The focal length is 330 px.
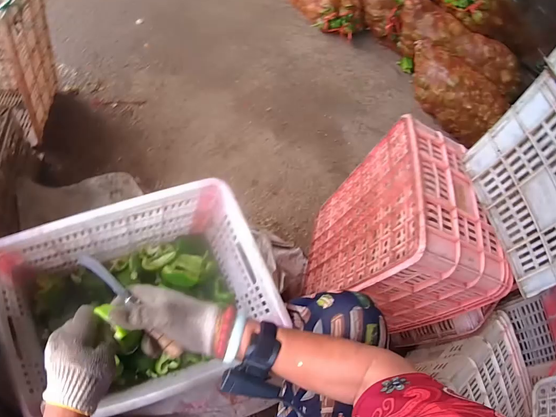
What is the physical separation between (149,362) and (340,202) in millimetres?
627

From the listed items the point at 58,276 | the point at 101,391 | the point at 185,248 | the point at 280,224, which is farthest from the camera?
the point at 280,224

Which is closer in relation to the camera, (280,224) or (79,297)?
(79,297)

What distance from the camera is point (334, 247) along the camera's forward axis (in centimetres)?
82.3

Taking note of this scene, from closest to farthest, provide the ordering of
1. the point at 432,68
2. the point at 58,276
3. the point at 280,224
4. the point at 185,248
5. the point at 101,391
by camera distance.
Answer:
1. the point at 101,391
2. the point at 58,276
3. the point at 185,248
4. the point at 280,224
5. the point at 432,68

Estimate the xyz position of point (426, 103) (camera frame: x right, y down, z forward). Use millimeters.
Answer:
(798, -529, 1522)

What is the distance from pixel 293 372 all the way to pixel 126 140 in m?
0.879

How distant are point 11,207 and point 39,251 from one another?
0.694 ft

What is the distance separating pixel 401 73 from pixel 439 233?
59.90 inches

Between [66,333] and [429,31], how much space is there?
186.5 centimetres

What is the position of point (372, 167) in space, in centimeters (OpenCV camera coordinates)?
(22.6, -9.5, 74.6)

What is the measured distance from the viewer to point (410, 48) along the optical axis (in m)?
1.577

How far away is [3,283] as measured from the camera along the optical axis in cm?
44.5

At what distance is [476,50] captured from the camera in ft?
4.370

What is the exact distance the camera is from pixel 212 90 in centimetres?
114.9

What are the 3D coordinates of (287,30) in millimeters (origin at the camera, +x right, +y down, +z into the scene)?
(83, -895, 1489)

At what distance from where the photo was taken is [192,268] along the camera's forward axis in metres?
0.764

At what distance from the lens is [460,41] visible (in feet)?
4.466

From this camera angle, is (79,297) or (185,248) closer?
(79,297)

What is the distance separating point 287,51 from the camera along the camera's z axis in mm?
1415

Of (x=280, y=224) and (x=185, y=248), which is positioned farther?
(x=280, y=224)

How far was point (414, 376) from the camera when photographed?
11.57 inches

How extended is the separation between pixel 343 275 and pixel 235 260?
246mm
